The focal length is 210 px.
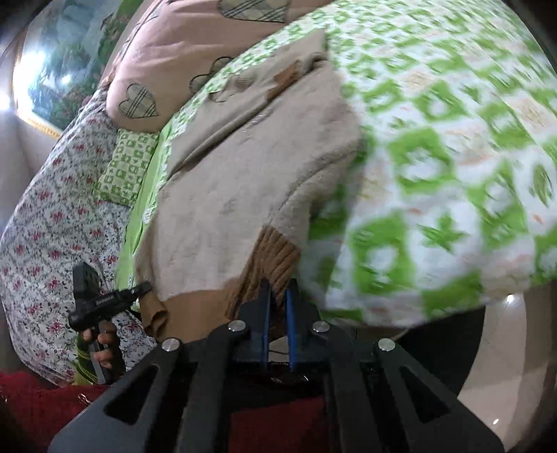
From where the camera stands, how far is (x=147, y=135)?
0.749 m

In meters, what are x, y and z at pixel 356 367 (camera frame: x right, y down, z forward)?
(0.028, 0.048, 0.059)

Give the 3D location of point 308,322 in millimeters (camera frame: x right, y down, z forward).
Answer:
(14, 41, 89)

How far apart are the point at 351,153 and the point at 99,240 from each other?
85.6 cm

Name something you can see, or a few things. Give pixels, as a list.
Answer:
- green bedspread (435, 157)

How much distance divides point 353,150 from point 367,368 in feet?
0.502

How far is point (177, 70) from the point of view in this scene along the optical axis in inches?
19.57

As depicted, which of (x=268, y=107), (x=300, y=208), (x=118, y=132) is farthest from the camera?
(x=118, y=132)

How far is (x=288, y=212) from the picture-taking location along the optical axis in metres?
0.147

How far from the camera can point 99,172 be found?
2.130ft

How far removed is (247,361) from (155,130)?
38.07 inches

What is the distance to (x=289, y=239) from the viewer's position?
13.9 centimetres

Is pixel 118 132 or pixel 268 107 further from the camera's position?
pixel 118 132

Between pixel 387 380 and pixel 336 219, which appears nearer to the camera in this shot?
pixel 387 380

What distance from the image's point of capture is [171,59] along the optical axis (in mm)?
454

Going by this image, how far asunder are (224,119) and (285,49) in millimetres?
191

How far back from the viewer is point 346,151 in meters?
0.160

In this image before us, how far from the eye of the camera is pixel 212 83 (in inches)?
20.57
